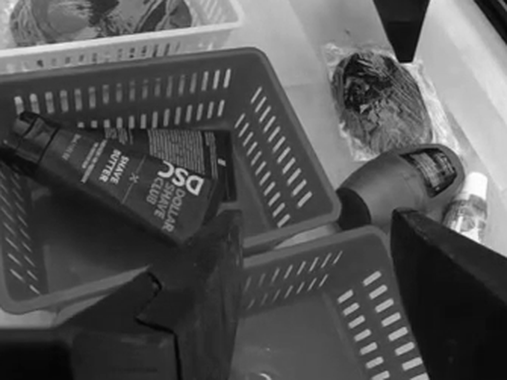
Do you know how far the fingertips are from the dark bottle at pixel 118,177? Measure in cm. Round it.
14
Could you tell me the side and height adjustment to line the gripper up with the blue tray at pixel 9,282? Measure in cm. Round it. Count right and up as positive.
(-11, -6)
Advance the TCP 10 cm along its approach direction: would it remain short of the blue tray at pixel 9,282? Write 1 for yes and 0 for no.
0
